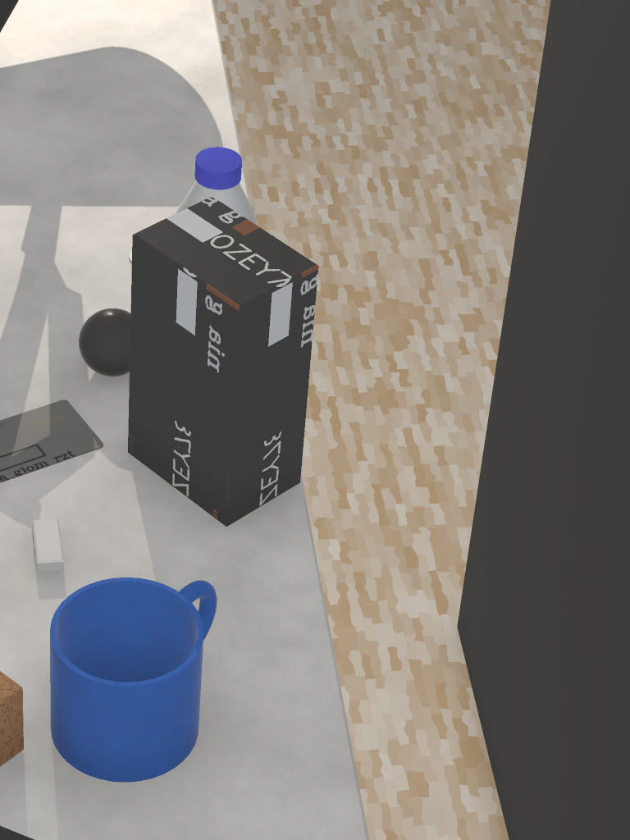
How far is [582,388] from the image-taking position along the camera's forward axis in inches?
83.72

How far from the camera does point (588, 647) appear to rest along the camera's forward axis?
2131 millimetres

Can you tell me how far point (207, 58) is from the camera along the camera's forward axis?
1875 millimetres

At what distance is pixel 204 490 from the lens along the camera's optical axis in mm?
1449

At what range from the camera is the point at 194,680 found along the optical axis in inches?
49.93

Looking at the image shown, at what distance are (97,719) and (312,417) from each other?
1.760 meters

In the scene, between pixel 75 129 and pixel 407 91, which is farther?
pixel 407 91

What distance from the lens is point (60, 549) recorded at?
4.624ft

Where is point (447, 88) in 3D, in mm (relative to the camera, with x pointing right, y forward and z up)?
(207, 3647, 519)

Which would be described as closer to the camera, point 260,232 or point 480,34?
point 260,232

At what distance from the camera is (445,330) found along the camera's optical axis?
10.384 ft

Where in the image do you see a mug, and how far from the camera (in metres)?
(128,650), 1.332 metres

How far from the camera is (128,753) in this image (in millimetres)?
1269

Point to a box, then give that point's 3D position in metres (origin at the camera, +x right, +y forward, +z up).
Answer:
(220, 358), at (-0.056, 1.375, 0.036)

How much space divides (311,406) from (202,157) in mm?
1530

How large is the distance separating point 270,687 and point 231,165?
35.2cm

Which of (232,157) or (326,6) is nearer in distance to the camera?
(232,157)

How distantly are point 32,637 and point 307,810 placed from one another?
202mm

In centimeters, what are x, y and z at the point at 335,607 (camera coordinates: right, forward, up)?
(2.5, 273.9, -22.0)
